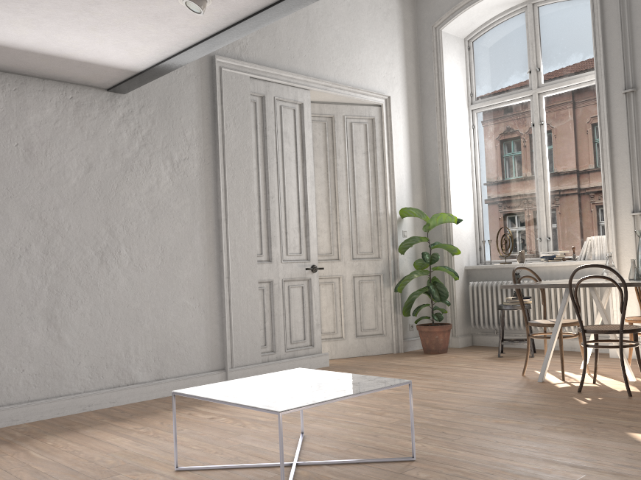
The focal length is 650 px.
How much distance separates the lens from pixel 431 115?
7.80m

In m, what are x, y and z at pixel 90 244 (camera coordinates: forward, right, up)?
(5.01, -1.74, -0.03)

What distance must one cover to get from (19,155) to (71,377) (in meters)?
1.65

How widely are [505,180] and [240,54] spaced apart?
346 centimetres

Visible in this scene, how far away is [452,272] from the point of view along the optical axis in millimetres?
7136

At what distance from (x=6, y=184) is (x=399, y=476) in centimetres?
338

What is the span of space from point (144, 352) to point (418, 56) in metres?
4.88

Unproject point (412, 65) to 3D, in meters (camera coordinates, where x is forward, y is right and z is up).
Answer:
(7.86, 1.11, 2.11)

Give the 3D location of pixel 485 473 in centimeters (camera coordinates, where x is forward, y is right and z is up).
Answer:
(297, 76, -107)

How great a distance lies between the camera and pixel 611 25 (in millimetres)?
6225

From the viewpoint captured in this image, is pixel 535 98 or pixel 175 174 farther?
pixel 535 98

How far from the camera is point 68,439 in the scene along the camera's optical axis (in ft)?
13.3

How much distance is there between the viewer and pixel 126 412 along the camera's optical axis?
476 cm

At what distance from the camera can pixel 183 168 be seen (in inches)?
220

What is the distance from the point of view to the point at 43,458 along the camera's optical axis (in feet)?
11.9

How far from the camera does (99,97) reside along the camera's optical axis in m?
5.13

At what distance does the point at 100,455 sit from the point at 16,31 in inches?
98.9

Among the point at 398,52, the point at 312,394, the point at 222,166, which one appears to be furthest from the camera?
the point at 398,52

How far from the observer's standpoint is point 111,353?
16.6ft

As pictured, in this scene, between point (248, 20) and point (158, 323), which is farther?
point (158, 323)

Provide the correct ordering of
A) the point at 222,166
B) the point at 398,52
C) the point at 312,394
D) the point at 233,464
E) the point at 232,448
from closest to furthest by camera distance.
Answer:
the point at 312,394 → the point at 233,464 → the point at 232,448 → the point at 222,166 → the point at 398,52

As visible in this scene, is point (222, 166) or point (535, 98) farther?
point (535, 98)

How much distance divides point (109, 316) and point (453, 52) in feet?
16.8
